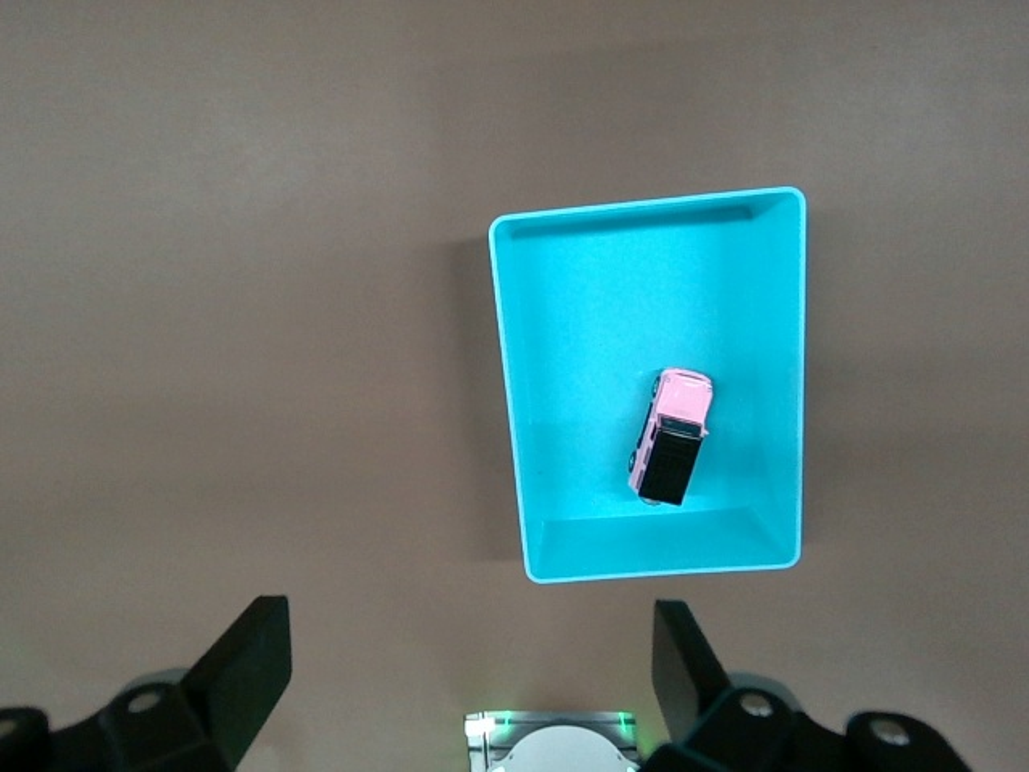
Q: To set a cup down right next to the jeep, which side of the image should it go on, right or left?
A: right
Q: If the left and right halves of the photo were swapped, would the jeep end up in the left half?
A: yes
